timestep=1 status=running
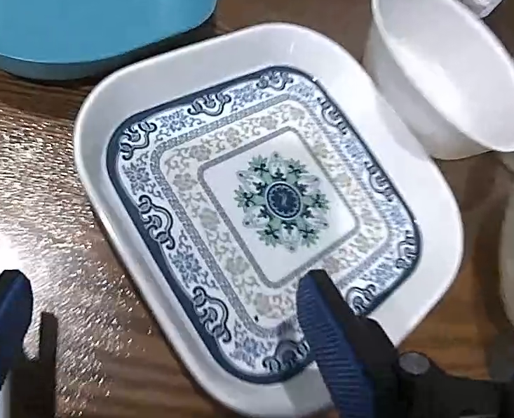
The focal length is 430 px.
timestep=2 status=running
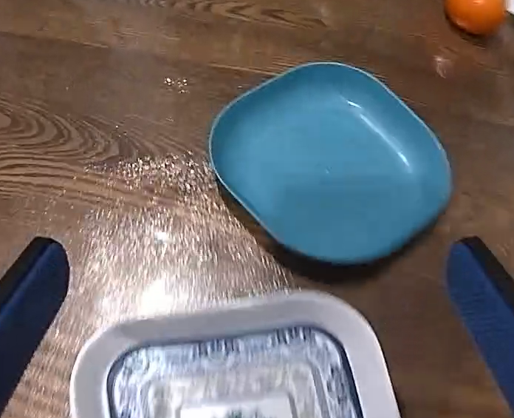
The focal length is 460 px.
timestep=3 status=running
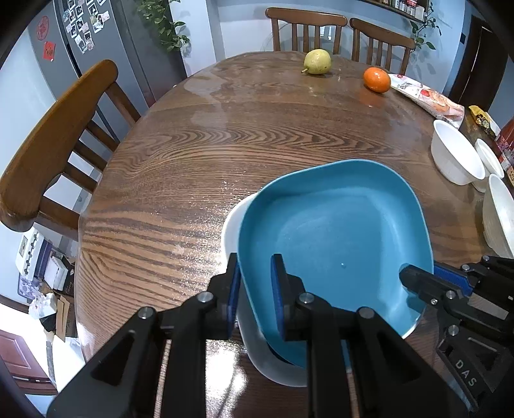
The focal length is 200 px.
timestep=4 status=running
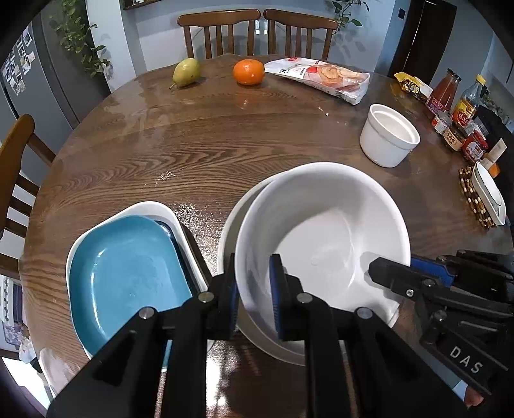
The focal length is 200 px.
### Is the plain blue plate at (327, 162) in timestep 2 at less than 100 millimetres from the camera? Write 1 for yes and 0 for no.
0

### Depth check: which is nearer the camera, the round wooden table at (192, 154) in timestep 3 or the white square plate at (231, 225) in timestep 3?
The white square plate.

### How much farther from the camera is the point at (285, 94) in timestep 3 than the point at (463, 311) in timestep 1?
82 millimetres.

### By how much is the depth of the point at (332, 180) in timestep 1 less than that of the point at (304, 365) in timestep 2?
31 millimetres.

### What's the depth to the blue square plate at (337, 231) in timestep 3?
About 136 millimetres.

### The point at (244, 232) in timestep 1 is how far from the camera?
About 169 millimetres.

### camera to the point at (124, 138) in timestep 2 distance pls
About 283 millimetres.

